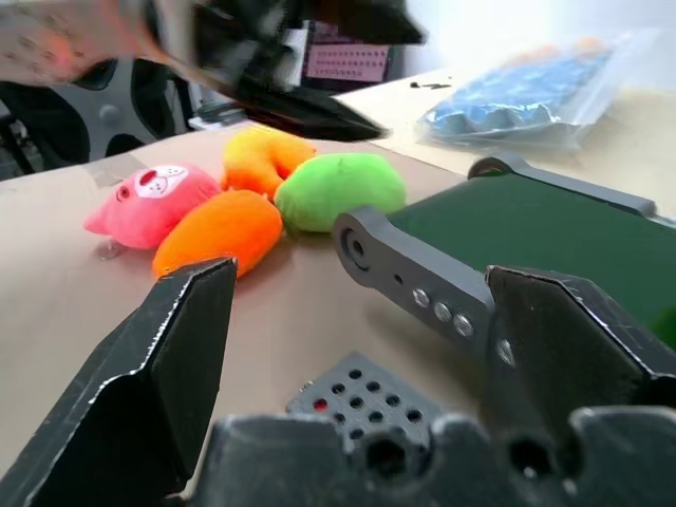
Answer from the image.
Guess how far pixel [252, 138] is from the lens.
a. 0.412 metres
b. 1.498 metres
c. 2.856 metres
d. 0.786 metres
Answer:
a
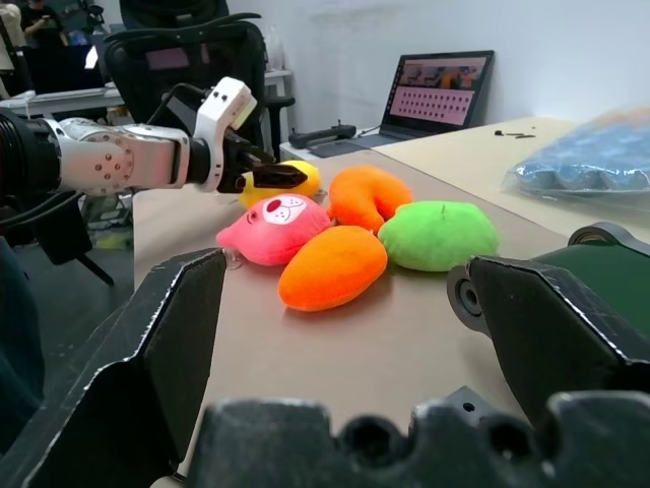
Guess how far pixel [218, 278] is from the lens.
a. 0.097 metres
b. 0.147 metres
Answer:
a
